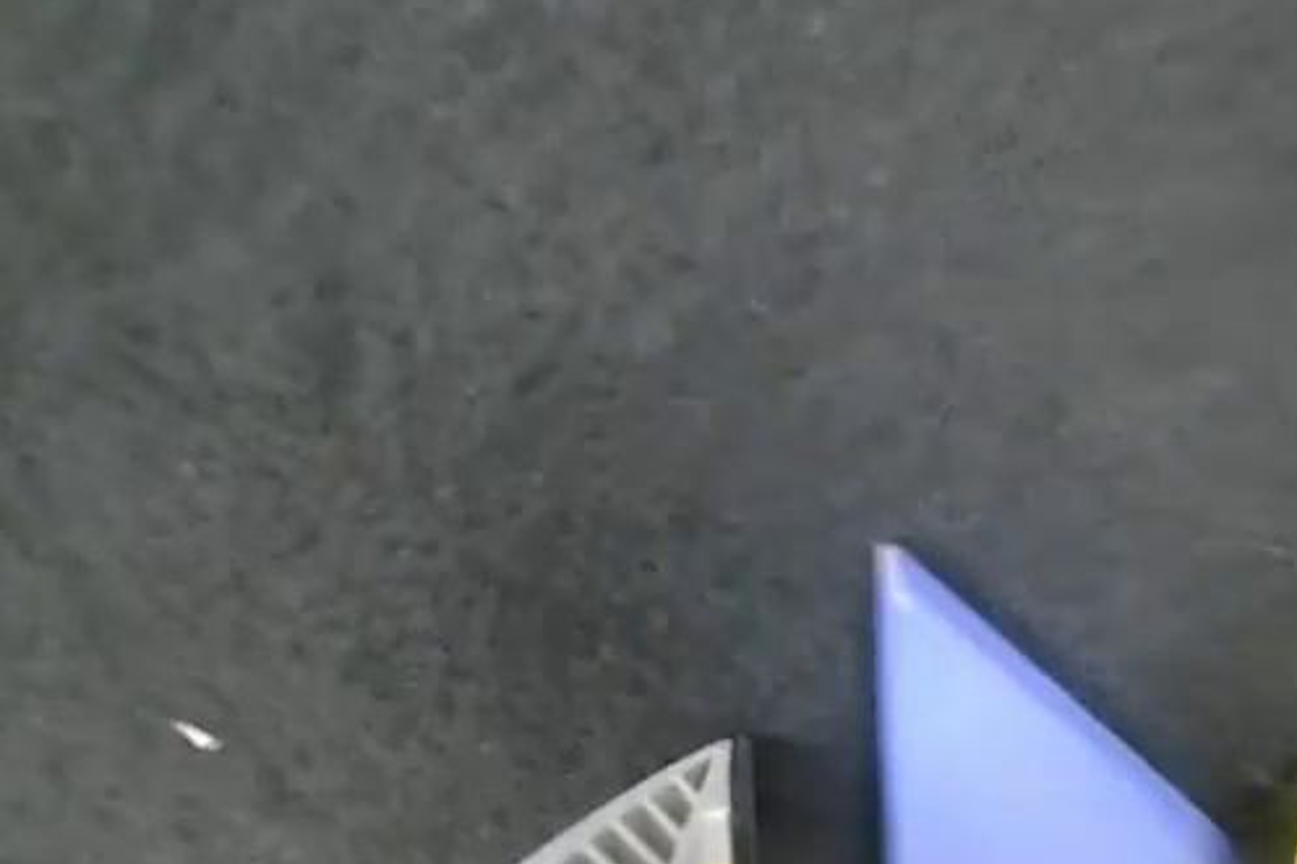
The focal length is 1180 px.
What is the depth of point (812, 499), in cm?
10.2
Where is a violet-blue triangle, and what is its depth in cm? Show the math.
Pixel: (1019, 847)
Edge pixels: (881, 839), (1220, 830)
Size in pixels = sqrt((1220 - 881)^2 + (839 - 830)^2) = 339 px
Real size ≈ 3.3 cm
Depth = focal length * real size / size in pixels = 1180 * 3.3 / 339 = 11.5 cm
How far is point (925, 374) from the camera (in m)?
0.10
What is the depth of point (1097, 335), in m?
0.10
